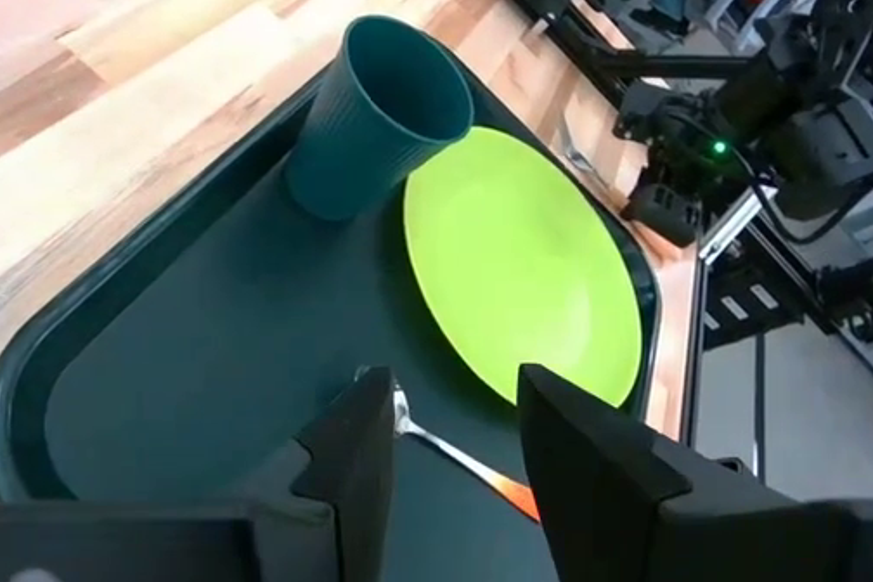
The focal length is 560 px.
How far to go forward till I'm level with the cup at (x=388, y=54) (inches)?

9.7

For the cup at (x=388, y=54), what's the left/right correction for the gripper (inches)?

left by 0.8

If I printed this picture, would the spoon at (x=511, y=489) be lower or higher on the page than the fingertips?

lower

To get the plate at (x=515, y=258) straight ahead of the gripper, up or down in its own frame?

down

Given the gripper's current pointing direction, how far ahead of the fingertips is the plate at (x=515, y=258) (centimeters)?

33.8

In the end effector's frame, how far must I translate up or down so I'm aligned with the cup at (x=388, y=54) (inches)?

up by 2.9

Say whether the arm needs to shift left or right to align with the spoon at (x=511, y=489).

right

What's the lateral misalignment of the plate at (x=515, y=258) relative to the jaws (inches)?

right by 3.1

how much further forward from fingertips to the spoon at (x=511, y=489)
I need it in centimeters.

20.0

